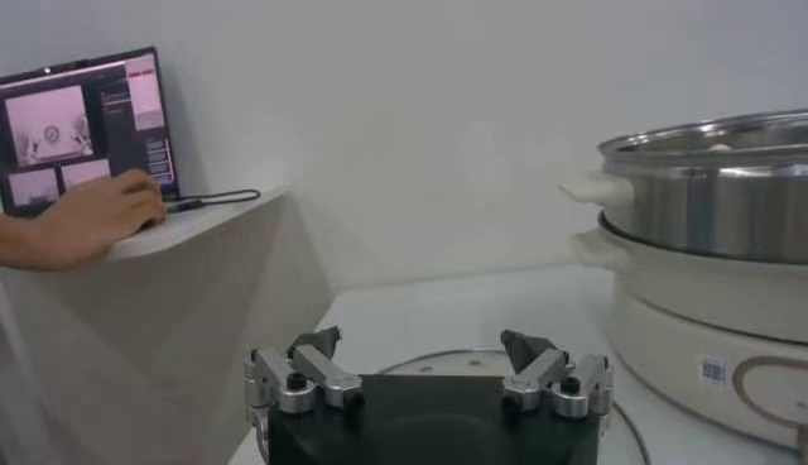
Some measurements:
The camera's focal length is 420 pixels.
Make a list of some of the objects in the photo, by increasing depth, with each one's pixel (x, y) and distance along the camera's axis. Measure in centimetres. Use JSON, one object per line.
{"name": "stainless steel steamer pot", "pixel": [736, 187], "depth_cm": 27.0}
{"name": "white electric cooker", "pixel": [702, 231], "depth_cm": 29.3}
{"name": "laptop", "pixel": [63, 126], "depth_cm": 76.8}

